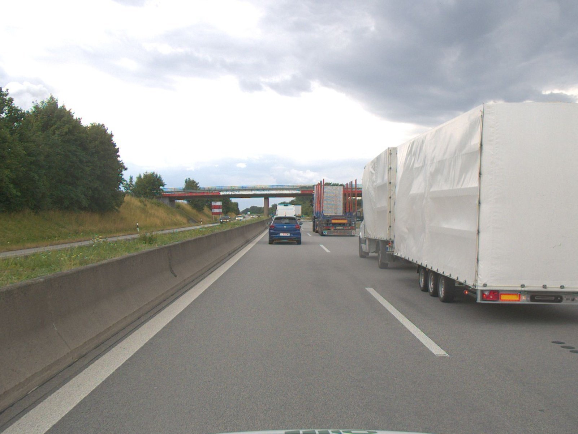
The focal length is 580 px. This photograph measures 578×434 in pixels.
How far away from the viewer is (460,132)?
9.34 meters

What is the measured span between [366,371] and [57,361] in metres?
3.00

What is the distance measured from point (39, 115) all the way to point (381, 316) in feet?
188

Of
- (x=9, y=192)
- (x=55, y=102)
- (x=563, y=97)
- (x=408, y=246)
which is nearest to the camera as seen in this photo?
(x=563, y=97)

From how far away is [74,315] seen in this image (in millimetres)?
6594

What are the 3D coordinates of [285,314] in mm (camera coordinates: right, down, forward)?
(-44, 1443, 9119)

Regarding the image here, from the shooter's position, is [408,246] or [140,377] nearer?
[140,377]

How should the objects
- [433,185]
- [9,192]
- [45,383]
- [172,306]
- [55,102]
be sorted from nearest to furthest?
[45,383] < [172,306] < [433,185] < [9,192] < [55,102]

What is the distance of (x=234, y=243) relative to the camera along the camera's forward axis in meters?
24.9

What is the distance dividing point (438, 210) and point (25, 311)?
24.0 ft

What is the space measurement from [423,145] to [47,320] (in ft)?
26.6

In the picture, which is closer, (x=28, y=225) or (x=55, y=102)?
(x=28, y=225)

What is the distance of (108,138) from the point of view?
219 feet

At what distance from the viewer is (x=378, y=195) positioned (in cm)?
1734

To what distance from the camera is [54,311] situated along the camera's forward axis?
19.8 ft

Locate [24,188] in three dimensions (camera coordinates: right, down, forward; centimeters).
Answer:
(-2130, -215, 4733)

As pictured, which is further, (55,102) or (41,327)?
(55,102)

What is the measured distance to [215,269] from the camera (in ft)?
54.4

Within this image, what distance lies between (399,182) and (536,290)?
7.65m

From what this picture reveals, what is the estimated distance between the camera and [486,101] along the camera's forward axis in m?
8.16

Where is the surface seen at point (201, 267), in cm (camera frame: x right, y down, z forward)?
(-222, 121, 1486)

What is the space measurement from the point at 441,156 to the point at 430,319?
10.1 ft

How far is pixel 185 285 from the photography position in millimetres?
12252
